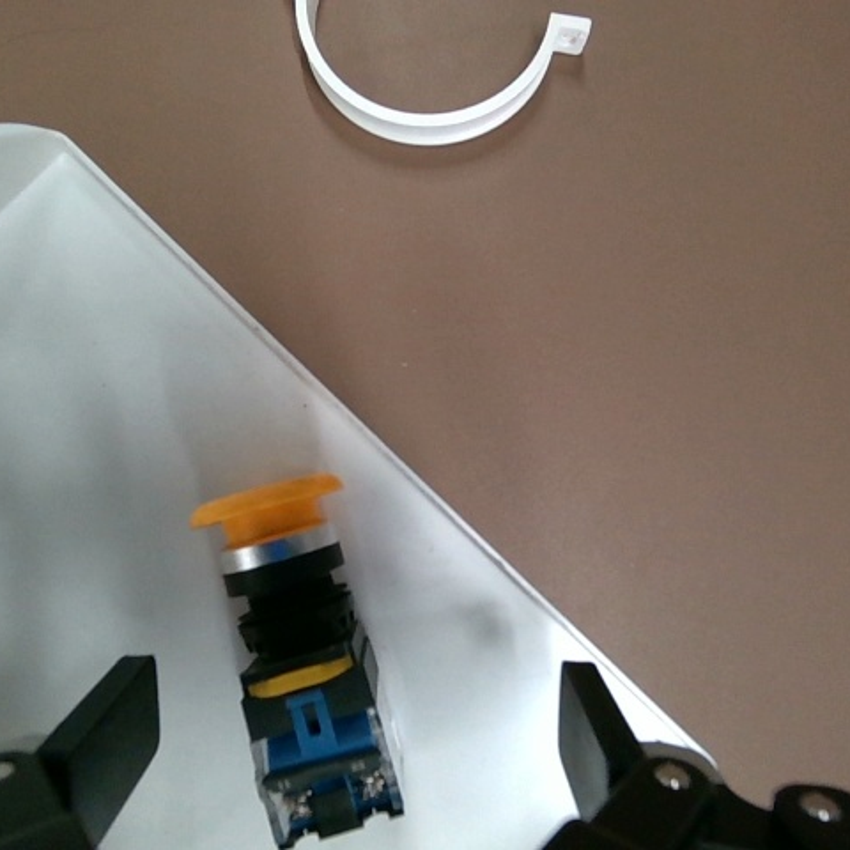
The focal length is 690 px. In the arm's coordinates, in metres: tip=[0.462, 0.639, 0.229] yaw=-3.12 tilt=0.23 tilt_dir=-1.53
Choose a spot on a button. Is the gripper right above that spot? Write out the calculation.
Button: pixel (296, 656)
Where the gripper would land: (364, 677)
Offset right in the image ≈ -0.015 m
Offset up in the image ≈ 0.007 m
Image right, in the arm's axes = (cos(yaw), sin(yaw)) = (cos(-3.12), sin(-3.12)) = (-1.000, -0.022)
Image up, in the arm's axes = (-sin(yaw), cos(yaw)) = (0.022, -1.000)
Move = offset right × image right + offset up × image up = -0.015 × (-1.000, -0.022) + 0.007 × (0.022, -1.000) = (0.015, -0.007) m
New position = tip + move = (0.462, 0.639) + (0.015, -0.007) = (0.477, 0.632) m
Distance to move = √(0.015² + (-0.007)²) = 0.017 m
Lined up (within 0.02 m)? 0.017 < 0.02, so yes
